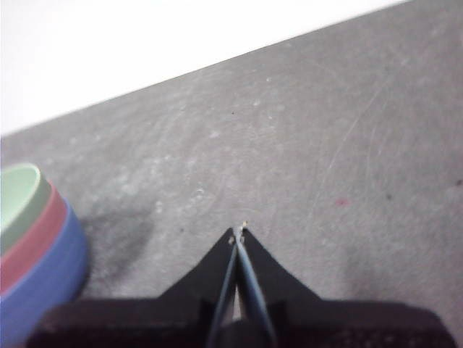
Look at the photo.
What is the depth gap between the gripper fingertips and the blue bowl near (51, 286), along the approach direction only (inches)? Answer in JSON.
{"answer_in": 3.5}

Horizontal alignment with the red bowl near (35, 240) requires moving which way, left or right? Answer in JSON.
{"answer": "left"}

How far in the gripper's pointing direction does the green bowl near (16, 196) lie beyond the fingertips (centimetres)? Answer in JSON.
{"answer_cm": 16.4}

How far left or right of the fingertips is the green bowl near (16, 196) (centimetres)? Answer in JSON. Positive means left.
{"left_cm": 20.7}

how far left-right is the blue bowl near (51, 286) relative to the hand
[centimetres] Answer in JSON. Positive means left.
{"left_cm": 14.4}

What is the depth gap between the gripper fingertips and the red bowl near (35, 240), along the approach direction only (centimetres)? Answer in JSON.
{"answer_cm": 9.3}

